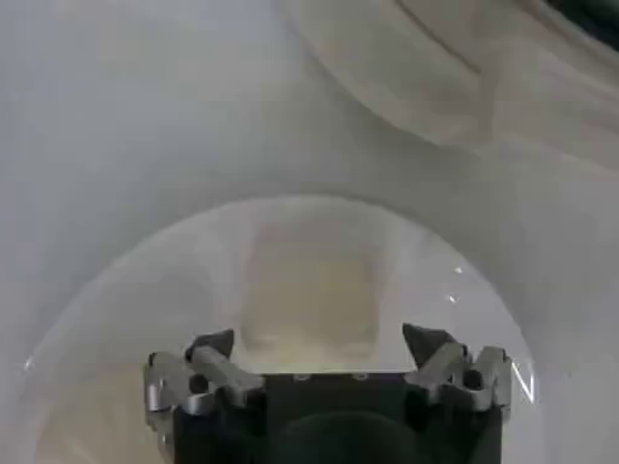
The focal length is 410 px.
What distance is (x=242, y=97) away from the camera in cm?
23.9

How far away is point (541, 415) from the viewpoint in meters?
0.26

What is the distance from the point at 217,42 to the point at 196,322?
159 millimetres

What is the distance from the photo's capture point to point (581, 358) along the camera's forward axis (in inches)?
11.49

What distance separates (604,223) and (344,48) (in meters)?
0.23

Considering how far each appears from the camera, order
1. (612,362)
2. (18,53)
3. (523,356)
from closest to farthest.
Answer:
(18,53) → (523,356) → (612,362)

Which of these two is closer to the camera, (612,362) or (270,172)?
(270,172)

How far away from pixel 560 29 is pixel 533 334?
22.4cm

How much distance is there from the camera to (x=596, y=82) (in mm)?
127

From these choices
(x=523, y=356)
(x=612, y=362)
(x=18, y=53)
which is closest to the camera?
(x=18, y=53)

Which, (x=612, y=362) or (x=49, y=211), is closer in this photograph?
(x=49, y=211)

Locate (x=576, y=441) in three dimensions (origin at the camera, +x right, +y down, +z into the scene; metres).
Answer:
(0.190, 0.149, 0.290)

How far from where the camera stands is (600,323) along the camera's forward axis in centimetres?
29.6

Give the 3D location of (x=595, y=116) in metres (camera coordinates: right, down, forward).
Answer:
(0.093, -0.037, 0.134)

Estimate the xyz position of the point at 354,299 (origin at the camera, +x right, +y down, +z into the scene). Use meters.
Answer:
(0.027, 0.040, 0.242)

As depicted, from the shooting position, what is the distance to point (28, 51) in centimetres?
21.4

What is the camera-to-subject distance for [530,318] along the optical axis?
0.925 ft

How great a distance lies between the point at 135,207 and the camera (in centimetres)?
22.4

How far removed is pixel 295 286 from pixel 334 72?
130 mm

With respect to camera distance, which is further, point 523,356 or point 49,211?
point 523,356

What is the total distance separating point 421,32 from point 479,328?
0.573ft

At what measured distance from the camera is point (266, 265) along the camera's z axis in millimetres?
227
